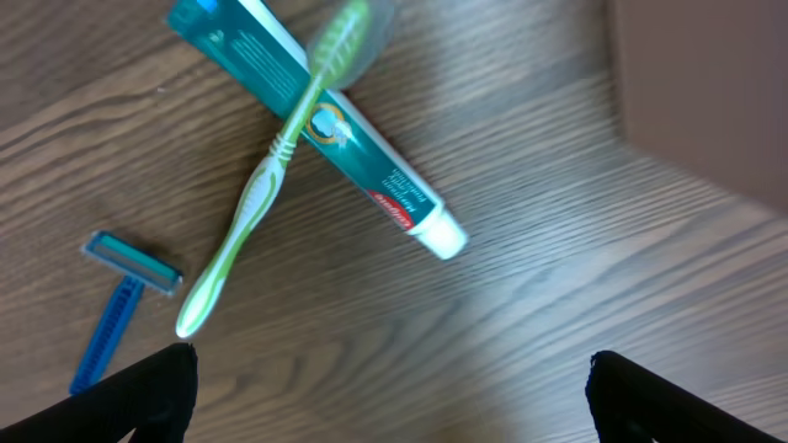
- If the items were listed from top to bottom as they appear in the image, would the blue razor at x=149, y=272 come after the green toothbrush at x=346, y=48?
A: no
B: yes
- B: yes
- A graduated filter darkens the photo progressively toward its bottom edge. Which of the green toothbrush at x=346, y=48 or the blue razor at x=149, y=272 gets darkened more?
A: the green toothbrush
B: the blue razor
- B: the blue razor
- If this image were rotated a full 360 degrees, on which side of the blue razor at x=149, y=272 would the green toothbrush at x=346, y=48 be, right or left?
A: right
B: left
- A: right
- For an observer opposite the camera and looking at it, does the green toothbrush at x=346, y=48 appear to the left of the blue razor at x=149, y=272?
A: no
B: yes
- B: yes
